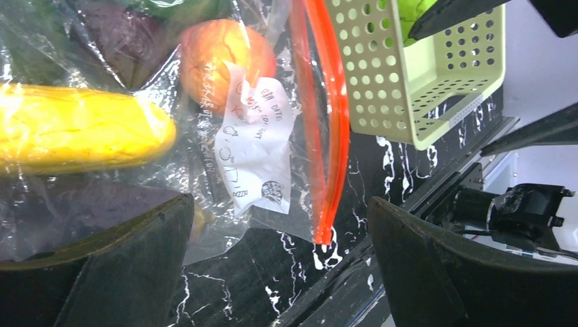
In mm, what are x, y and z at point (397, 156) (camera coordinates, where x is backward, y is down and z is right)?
(-396, -13, 153)

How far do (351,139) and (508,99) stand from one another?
20.05 inches

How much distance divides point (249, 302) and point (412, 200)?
0.28m

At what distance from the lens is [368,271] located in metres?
0.40

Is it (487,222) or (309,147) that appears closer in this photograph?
(309,147)

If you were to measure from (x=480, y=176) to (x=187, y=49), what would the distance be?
1.913 feet

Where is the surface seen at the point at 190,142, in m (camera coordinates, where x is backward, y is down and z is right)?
(-0.224, -0.018, -0.071)

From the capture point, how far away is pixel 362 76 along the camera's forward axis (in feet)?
0.92

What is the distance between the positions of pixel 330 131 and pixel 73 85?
0.452 feet

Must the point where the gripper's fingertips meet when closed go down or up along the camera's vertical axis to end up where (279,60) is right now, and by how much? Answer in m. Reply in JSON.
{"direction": "up", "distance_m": 0.081}

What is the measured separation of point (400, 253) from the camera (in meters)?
0.11

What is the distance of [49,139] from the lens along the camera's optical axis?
13.5cm

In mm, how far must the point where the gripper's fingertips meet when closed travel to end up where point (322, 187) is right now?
71

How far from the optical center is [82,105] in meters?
0.15

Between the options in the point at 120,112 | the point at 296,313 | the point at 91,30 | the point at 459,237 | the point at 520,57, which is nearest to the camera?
the point at 459,237

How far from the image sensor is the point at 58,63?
0.13 metres

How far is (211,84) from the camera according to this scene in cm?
18.3

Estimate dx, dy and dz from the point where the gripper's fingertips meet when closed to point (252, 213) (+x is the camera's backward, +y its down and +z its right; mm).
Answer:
(-100, 22, -24)

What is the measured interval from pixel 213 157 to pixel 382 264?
0.423 ft

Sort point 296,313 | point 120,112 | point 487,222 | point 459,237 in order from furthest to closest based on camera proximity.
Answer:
1. point 487,222
2. point 296,313
3. point 120,112
4. point 459,237

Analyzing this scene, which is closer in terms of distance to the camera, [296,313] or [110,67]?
[110,67]

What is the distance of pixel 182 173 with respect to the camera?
226mm

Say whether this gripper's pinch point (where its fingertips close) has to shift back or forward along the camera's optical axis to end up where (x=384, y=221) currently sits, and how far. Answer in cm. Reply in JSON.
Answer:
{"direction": "back", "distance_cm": 2.6}

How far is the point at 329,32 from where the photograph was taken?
0.17m

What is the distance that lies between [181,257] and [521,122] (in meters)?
0.77

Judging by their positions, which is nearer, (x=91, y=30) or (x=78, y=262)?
(x=78, y=262)

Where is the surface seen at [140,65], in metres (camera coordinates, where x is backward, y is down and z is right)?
(-0.160, -0.056, -0.078)
